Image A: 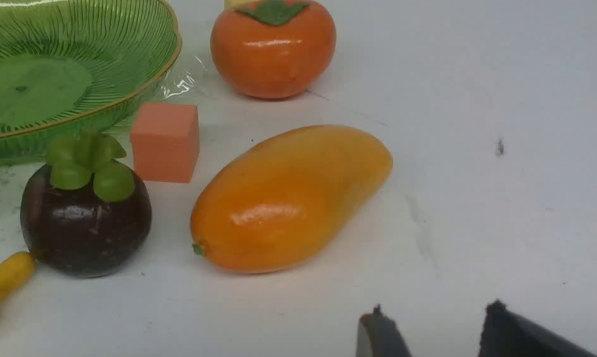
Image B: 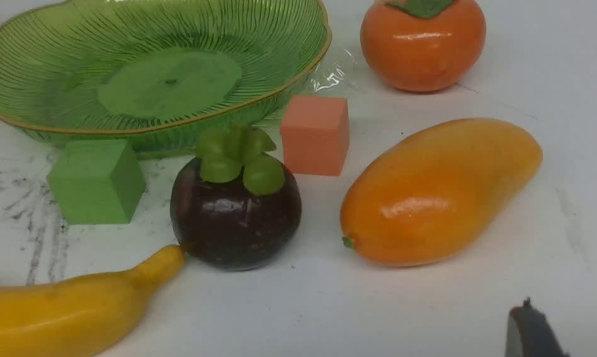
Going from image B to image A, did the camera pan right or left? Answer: right
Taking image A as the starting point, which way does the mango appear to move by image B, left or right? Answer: right
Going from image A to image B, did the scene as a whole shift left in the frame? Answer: no
